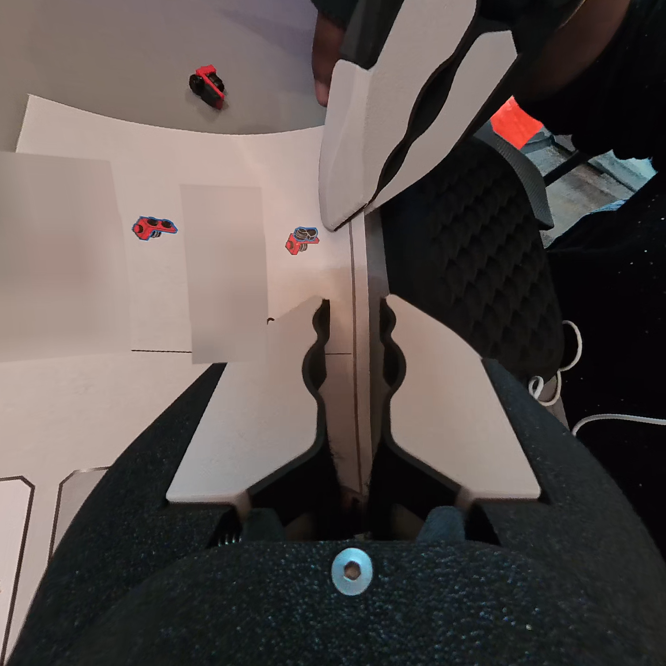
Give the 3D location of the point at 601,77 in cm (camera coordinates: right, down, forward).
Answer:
(20.2, -19.1, 25.0)

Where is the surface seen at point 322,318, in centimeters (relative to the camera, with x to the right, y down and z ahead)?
(-0.3, -0.5, 11.9)

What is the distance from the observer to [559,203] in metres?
1.849

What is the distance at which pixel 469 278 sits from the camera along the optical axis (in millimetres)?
190

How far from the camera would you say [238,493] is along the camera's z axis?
66mm

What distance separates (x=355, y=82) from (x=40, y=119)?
11.7 cm

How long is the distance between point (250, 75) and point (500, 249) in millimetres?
172

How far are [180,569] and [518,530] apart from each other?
0.171 ft

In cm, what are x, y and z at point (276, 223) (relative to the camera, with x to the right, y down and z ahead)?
(-2.5, -5.1, 16.6)

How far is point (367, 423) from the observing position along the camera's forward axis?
15.6 cm

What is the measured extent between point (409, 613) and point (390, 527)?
0.105 m

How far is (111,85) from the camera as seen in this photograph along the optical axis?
15.2 centimetres

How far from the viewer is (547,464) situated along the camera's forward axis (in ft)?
0.217

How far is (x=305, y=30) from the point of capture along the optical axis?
8.80 inches

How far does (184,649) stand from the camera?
45 millimetres

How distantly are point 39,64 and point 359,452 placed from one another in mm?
197

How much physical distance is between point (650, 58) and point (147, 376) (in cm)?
36.8

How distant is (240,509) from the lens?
0.211 ft
